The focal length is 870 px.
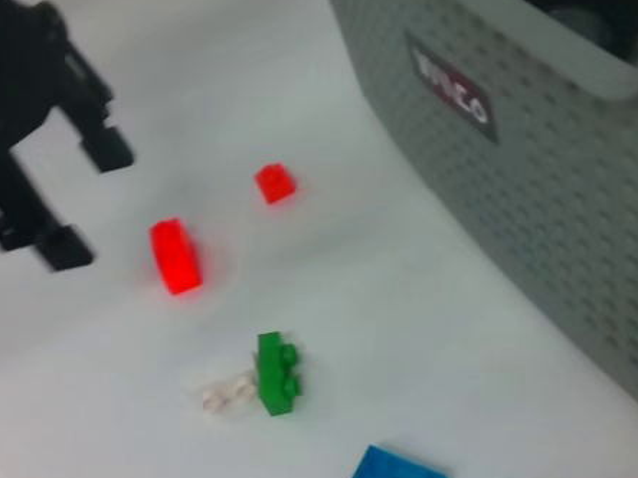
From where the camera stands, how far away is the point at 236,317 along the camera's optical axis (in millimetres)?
392

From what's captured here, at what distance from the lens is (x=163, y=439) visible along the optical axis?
36.0 cm

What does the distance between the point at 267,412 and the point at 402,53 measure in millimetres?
151

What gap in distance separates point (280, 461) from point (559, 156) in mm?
165

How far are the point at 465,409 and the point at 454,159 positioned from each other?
95 millimetres

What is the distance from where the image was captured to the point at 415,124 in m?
0.362

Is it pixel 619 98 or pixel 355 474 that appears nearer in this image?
pixel 619 98

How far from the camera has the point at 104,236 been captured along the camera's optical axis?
0.455 meters

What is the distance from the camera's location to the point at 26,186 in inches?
11.82

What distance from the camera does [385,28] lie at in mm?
330

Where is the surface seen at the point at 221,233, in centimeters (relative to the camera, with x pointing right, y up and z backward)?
(-4.8, 0.2, -43.0)

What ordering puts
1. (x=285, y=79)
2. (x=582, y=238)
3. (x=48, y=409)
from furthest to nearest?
(x=285, y=79) > (x=48, y=409) > (x=582, y=238)

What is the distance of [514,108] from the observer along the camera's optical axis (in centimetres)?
25.4

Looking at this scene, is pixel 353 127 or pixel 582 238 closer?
pixel 582 238

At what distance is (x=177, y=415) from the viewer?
366 millimetres

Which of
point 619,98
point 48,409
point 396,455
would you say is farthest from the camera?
point 48,409

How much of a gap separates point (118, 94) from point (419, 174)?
0.220 meters

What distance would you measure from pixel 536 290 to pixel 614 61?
14.6cm

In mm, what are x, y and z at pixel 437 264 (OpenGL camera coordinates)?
(51, -11, -377)

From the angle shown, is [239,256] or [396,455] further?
[239,256]

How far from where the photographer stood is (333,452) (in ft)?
1.090

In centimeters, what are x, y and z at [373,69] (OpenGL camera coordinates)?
(2.4, 7.5, -39.0)
